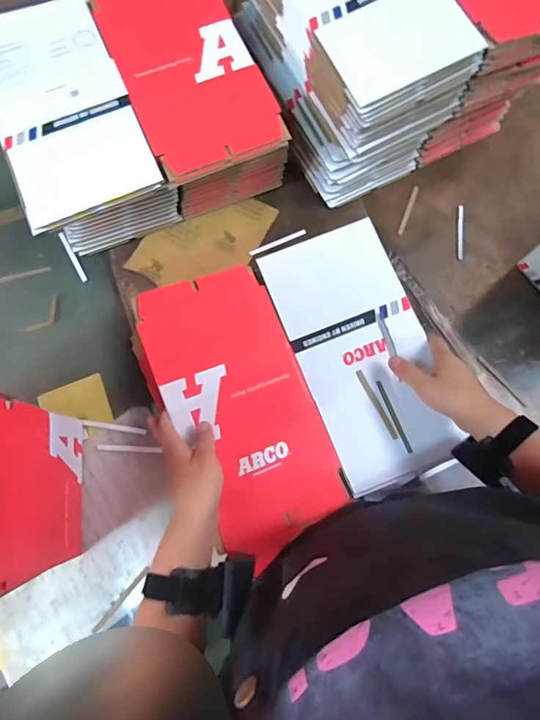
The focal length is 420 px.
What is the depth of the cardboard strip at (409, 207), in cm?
67.8
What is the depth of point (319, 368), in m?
0.503
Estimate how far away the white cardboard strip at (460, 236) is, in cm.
66.5
